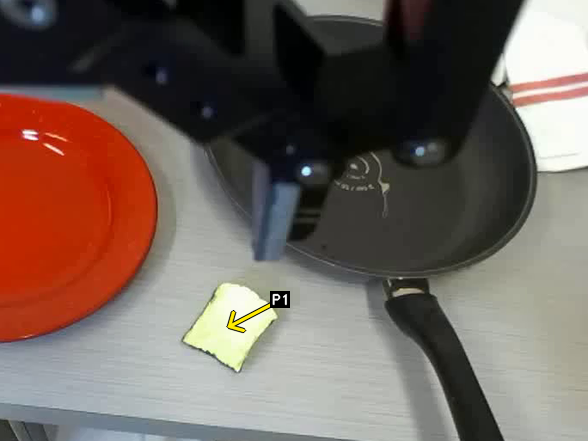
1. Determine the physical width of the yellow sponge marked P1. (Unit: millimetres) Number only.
51
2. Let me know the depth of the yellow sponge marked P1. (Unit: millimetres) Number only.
513
